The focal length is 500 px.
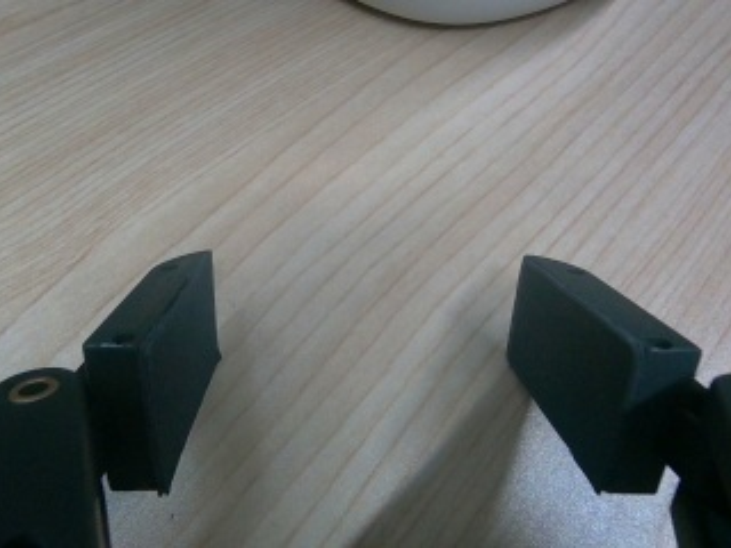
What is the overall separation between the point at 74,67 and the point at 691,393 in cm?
17.7

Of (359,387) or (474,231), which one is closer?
(359,387)

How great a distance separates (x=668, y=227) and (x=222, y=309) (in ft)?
0.38

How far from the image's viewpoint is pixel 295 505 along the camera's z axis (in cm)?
9.5

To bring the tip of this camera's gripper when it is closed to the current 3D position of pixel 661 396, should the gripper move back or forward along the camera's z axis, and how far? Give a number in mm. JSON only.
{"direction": "back", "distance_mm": 45}

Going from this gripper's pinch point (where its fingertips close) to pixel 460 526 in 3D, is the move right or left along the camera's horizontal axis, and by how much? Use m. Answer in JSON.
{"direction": "right", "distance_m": 0.019}

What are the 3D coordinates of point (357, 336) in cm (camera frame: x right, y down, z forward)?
(-0.2, 1.4, 11.3)

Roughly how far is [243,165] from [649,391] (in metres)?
0.11

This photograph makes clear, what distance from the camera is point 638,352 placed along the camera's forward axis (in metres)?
0.07

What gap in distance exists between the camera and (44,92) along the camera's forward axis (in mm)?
143

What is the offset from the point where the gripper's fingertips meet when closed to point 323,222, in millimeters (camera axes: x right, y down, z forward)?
(-10, -21, 14)

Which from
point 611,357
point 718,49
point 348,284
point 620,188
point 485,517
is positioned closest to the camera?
point 611,357

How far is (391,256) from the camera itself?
0.12m

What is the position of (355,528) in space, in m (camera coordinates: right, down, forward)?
(-0.002, 0.049, 0.095)

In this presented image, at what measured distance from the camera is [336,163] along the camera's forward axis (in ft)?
0.45

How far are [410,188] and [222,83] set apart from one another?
0.07 m

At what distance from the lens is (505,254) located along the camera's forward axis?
127 millimetres

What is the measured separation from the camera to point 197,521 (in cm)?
9.2

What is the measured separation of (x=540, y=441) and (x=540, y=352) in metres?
0.03

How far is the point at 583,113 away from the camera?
15.3cm

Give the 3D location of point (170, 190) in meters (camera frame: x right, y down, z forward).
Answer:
(-0.053, -0.022, 0.129)

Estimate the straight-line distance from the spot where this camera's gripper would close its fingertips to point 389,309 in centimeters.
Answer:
0.7

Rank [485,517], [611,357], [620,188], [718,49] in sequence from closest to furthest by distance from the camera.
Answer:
[611,357] < [485,517] < [620,188] < [718,49]

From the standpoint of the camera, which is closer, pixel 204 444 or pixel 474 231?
pixel 204 444

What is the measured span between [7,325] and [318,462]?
78mm

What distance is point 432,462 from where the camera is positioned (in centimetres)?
10.2

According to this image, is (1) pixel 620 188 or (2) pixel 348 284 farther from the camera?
(1) pixel 620 188
